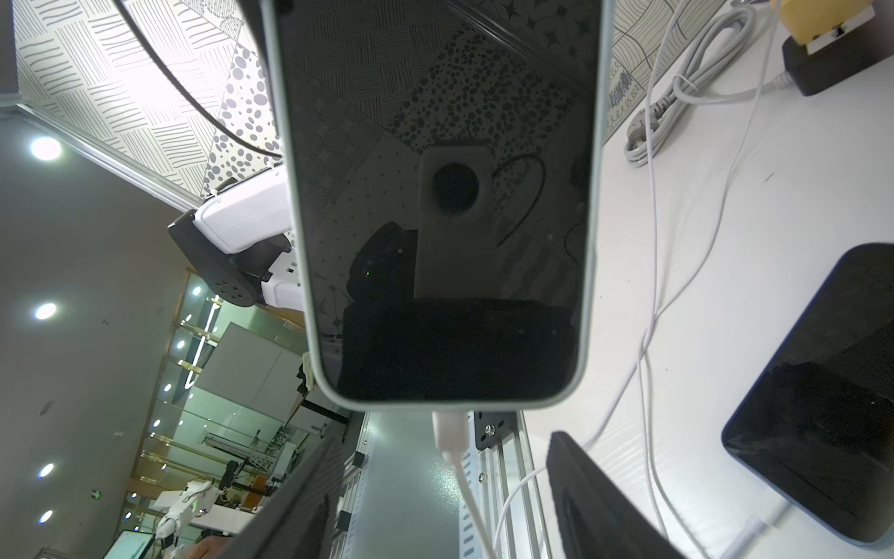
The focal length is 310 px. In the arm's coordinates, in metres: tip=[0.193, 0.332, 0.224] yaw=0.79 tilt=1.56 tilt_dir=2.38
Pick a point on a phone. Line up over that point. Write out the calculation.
Phone: pixel (808, 432)
Going straight down, the gripper lands at: (444, 452)
Gap right in the image ≈ 0.070 m
Gap up in the image ≈ 0.058 m
Image right, in the arm's axes = (cos(yaw), sin(yaw)) = (cos(0.79), sin(0.79)) = (0.704, 0.710)
Image up, in the arm's axes = (-sin(yaw), cos(yaw)) = (-0.710, 0.704)
Move = gap right × image right + gap up × image up = 0.070 × (0.704, 0.710) + 0.058 × (-0.710, 0.704) = (0.008, 0.091) m
Goal = tip + move = (0.193, 0.332) + (0.008, 0.091) = (0.201, 0.423) m
Length of the move = √(0.008² + 0.091²) = 0.091 m
Lined up to begin with (within 0.02 m)? 0.091 ≥ 0.02, so no
